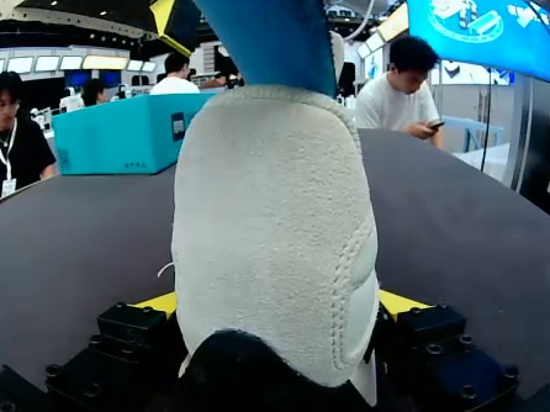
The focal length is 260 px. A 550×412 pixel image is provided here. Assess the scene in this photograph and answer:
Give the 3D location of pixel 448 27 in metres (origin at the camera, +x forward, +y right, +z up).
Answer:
(1.021, 1.031, 1.051)

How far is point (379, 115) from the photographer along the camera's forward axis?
118.8cm

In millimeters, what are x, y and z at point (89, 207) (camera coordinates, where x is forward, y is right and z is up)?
(293, -255, -6)

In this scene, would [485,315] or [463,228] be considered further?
[463,228]

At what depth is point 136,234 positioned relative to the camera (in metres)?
0.23

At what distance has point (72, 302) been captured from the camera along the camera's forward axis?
13.9 cm

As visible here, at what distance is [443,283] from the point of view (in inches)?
6.26

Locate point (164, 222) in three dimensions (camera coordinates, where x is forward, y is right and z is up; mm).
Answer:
(260, -117, -19)

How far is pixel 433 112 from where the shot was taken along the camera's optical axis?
115.9cm

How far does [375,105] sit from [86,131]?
4.016 feet

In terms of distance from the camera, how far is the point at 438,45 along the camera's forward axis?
1103mm

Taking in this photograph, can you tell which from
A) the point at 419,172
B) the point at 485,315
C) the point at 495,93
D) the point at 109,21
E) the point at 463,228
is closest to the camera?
the point at 485,315

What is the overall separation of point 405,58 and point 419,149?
1.981ft

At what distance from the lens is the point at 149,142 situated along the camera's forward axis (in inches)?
15.73

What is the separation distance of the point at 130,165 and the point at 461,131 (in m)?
3.49

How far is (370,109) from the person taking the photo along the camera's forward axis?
3.926ft

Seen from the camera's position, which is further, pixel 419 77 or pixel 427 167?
pixel 419 77

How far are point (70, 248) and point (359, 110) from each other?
1347mm

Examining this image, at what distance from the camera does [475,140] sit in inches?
87.69

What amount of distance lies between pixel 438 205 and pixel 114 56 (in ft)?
26.33

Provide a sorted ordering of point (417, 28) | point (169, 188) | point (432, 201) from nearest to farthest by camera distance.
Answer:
point (432, 201) < point (169, 188) < point (417, 28)

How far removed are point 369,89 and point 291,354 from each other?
1380mm

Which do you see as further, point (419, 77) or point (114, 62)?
point (114, 62)
